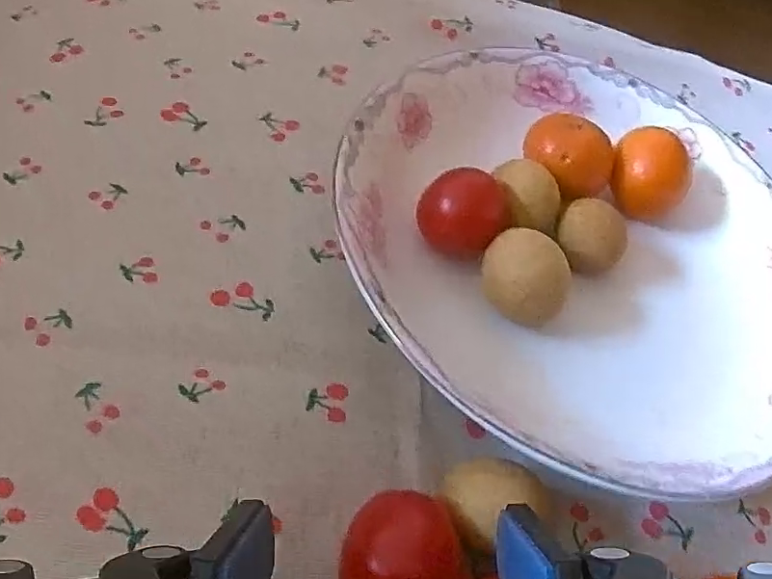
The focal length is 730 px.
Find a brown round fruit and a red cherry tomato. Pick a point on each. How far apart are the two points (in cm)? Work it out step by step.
Brown round fruit: pixel (523, 262), depth ≈ 20.9 cm
Red cherry tomato: pixel (465, 209), depth ≈ 21.4 cm
Offset in the image plane ≈ 2.3 cm
Depth offset = 21.4 - 20.9 = 0.5 cm
Total distance = sqrt(offset in the image plane^2 + depth offset^2) = sqrt(2.3^2 + 0.5^2) = 2.4 cm
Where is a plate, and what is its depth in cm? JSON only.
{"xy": [689, 370], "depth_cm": 23.0}
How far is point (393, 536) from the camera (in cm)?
16.3
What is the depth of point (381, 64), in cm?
28.8
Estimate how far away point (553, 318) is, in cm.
22.8
